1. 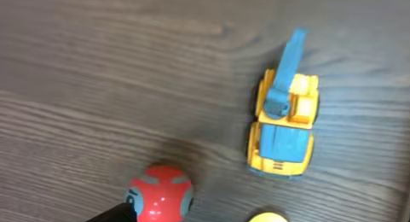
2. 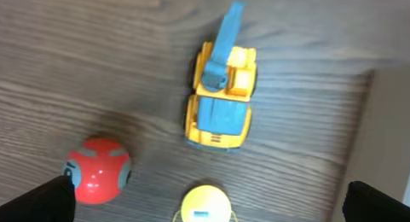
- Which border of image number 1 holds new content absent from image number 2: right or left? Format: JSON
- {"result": "left"}
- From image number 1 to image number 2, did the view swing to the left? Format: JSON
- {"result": "no"}
